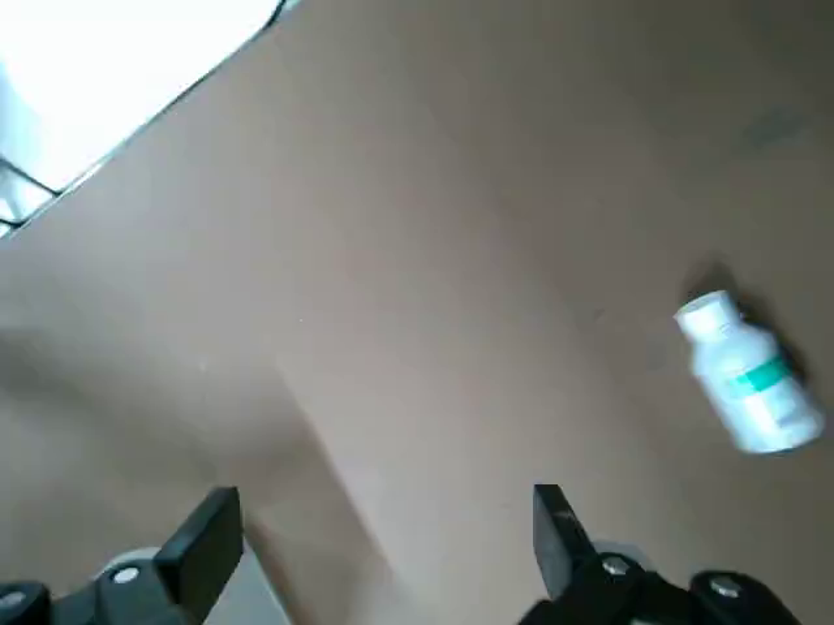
Relative to where the hand is now, is the white disinfectant bottle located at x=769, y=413 left or right?
right
